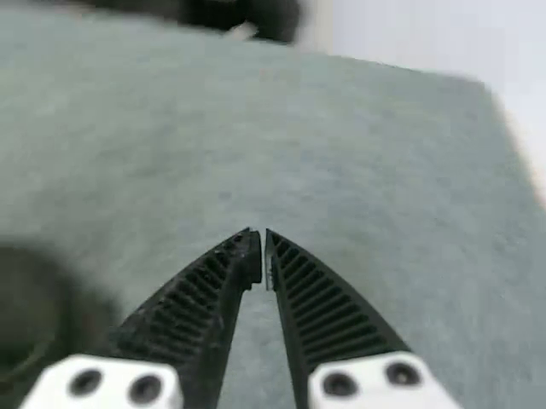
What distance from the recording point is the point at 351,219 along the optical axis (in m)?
0.33

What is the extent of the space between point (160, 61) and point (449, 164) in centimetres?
29.8

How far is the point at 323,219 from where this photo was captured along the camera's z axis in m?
0.32

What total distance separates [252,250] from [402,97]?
0.35m

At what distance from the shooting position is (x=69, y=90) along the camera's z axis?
299 millimetres

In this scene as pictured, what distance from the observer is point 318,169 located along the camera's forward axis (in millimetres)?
343

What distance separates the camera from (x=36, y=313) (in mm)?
227

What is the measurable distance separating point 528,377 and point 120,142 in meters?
0.38

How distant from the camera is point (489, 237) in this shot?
1.227ft

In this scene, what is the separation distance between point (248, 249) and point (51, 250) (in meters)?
0.18

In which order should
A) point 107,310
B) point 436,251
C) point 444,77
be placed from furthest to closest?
1. point 444,77
2. point 436,251
3. point 107,310

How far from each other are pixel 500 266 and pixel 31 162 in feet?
1.31

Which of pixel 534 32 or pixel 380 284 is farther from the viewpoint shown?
pixel 534 32

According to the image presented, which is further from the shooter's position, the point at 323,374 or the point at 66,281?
the point at 66,281

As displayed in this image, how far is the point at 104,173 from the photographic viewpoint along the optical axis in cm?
27.7

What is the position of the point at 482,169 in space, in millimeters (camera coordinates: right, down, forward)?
(227, -32, 412)

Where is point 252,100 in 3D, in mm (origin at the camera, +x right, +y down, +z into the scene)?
(-15, -91, 353)

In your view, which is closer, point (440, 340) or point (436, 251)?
point (440, 340)

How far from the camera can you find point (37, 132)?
27.6cm

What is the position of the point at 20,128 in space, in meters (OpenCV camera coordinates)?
(-0.174, -0.050, 0.273)

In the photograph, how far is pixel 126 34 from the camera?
340 mm

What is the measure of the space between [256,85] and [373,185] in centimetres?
14.3

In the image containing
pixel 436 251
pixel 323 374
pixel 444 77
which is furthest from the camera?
pixel 444 77
